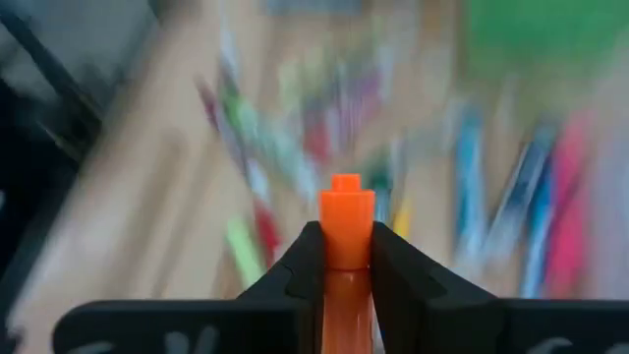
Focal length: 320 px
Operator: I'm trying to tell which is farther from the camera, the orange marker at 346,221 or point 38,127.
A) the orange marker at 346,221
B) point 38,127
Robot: B
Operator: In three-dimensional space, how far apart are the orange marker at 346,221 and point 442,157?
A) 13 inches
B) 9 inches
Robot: B
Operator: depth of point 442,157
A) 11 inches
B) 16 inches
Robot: A
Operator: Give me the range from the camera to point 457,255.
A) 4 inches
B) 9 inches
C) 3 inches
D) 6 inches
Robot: B
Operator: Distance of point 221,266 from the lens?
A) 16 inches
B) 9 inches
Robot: B
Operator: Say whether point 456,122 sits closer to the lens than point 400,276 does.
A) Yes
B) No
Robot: B
